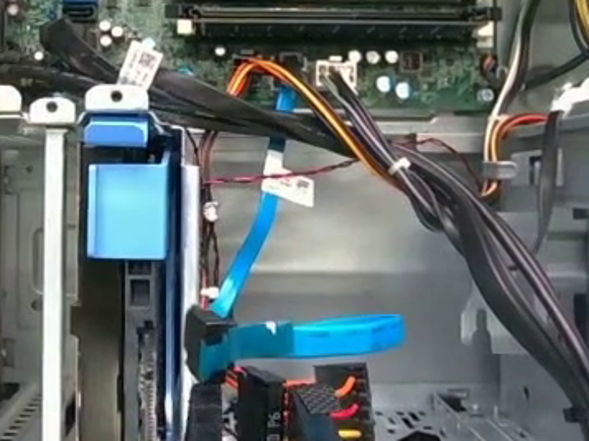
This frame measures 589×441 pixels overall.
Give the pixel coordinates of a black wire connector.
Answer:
(257,408)

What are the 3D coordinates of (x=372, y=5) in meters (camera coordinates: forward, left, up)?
(0.320, -0.038, 0.106)

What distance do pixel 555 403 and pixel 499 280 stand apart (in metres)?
0.097

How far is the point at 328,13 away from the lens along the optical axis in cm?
30.9

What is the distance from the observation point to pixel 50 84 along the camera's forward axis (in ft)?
0.856

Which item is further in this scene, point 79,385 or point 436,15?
point 436,15

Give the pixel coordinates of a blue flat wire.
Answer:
(306, 341)

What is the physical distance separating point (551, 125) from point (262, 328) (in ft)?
0.555

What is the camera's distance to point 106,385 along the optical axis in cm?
18.5

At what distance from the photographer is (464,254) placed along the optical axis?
0.251 metres

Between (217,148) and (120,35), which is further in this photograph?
(217,148)

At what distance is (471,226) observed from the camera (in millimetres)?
254

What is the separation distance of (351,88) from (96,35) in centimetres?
12.6

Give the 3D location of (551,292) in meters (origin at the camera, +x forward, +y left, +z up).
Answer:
(0.248, -0.091, -0.025)

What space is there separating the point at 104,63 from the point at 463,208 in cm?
15.1

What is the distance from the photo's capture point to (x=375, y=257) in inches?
13.83

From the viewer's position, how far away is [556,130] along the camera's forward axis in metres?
0.269

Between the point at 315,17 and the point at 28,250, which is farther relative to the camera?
the point at 28,250

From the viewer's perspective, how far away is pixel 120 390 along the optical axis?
0.611 ft
